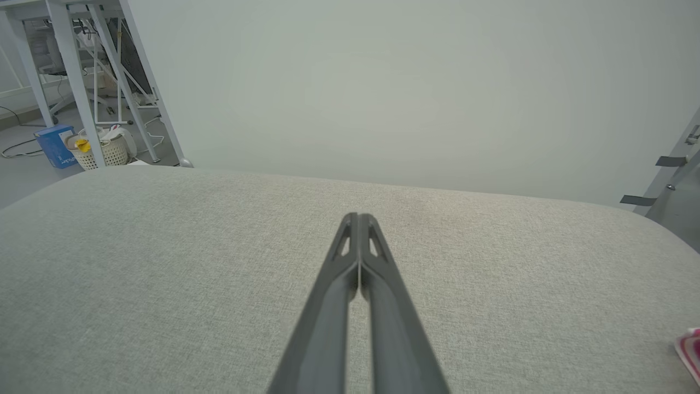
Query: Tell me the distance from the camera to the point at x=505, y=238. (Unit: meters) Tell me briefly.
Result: Maybe 0.311m.
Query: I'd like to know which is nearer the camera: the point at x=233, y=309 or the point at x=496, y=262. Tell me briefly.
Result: That's the point at x=233, y=309.
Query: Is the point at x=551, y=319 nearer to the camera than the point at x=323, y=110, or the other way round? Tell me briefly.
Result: The point at x=551, y=319 is nearer the lens.
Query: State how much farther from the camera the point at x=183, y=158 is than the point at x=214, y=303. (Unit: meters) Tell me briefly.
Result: Estimated 0.536m.
